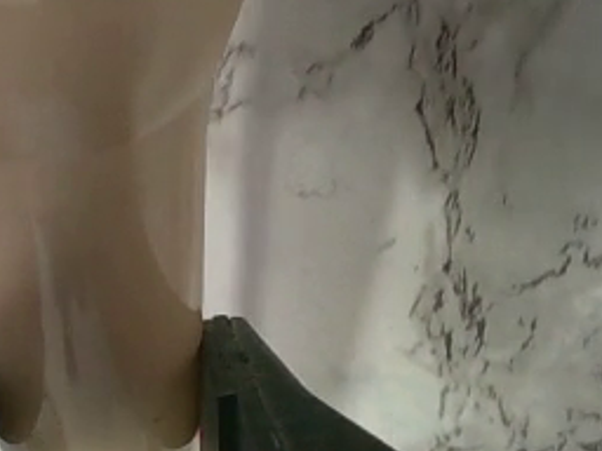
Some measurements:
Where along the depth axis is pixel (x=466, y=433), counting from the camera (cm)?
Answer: Its depth is about 19.4 centimeters.
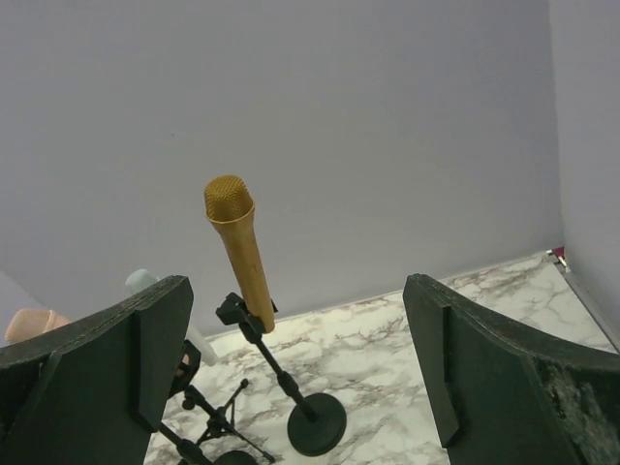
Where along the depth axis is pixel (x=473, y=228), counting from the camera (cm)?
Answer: Its depth is about 76.4 centimeters.
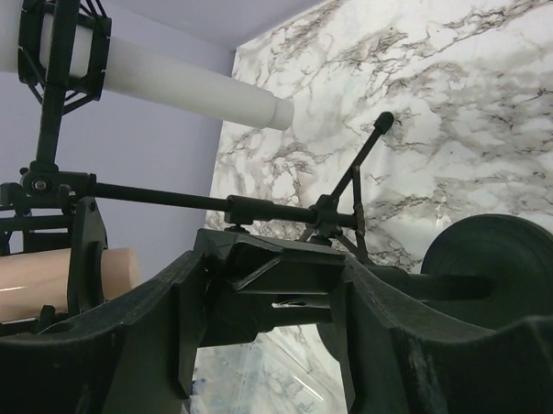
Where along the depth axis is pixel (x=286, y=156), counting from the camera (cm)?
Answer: Its depth is about 52.0 centimeters.
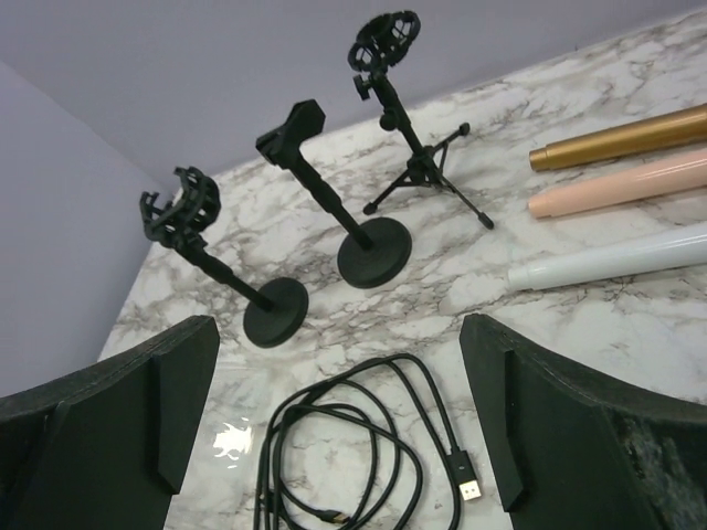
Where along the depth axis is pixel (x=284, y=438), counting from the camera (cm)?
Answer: Its depth is about 50.7 centimeters.
